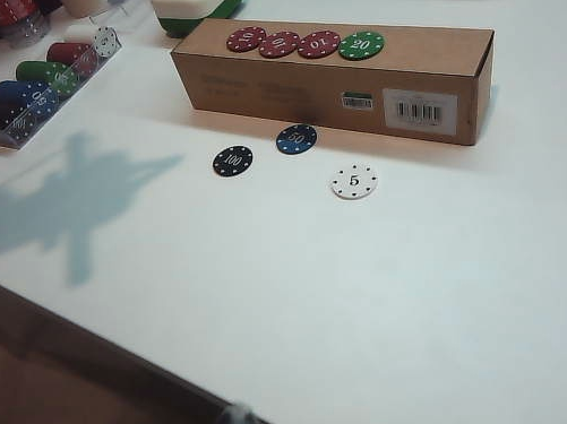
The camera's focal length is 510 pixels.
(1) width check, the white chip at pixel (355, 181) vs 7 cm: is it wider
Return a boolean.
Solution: false
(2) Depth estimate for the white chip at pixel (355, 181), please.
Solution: The white chip at pixel (355, 181) is at a depth of 16.9 in.
